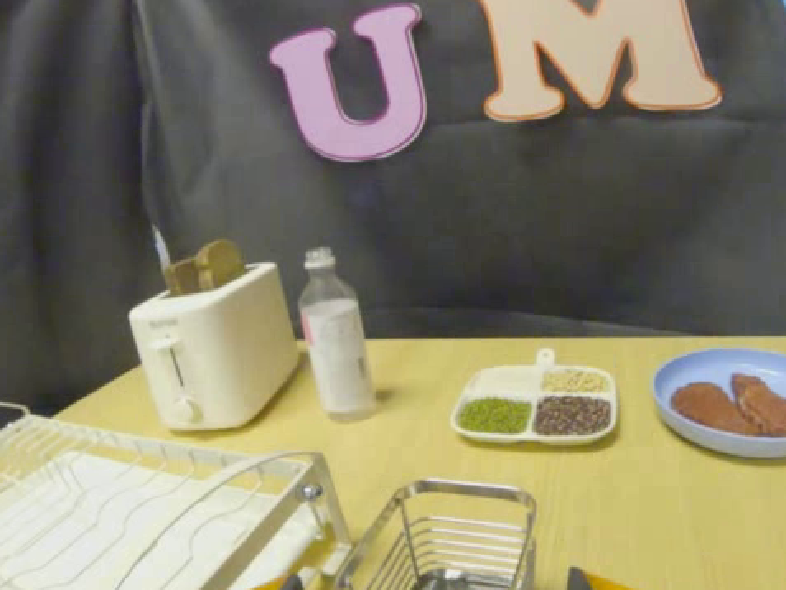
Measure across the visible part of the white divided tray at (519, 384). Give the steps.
Actual size ≈ 15.8 cm
Edge pixels: (458, 396), (617, 396)
Size in the image = 617 - 458 = 159 px
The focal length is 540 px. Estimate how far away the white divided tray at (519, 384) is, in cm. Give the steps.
Distance = focal length · actual size / size in the image = 540 · 15.8 / 159 = 53.7 cm
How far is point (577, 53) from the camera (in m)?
0.622
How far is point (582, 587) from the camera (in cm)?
13.3
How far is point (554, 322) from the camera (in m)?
0.819
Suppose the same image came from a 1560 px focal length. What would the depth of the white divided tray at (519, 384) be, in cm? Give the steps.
Distance = focal length · actual size / size in the image = 1560 · 15.8 / 159 = 155.0 cm
